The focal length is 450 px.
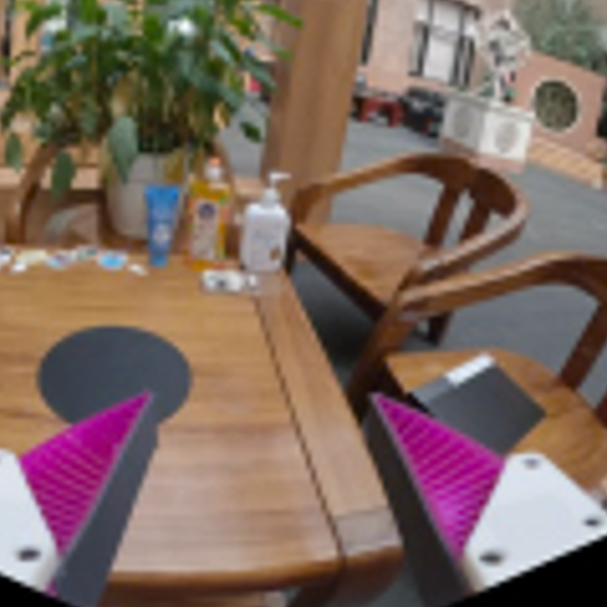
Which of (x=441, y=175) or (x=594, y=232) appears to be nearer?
(x=441, y=175)

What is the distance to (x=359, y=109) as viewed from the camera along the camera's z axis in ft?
22.627

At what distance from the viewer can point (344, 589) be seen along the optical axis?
422mm

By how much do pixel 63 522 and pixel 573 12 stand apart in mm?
9830

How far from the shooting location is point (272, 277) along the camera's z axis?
0.877 meters

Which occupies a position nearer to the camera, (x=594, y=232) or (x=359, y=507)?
(x=359, y=507)

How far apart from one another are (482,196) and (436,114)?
5655mm

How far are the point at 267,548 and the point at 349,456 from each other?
0.168 m

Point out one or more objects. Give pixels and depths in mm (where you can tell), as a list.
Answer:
- round wooden table (201, 446): 506 mm
- potted plant (160, 58)

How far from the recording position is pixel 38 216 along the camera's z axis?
1.602m

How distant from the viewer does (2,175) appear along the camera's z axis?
1594mm

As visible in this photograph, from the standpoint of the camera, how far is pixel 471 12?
22.753ft

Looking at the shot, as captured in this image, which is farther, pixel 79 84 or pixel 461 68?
pixel 461 68

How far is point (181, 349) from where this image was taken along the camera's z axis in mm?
645

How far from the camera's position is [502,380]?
978mm

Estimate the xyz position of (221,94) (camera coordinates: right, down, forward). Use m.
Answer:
(-0.192, -0.502, 0.981)

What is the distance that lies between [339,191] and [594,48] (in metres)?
8.264

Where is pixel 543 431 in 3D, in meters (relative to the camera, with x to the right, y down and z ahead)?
(0.540, 0.303, 0.868)
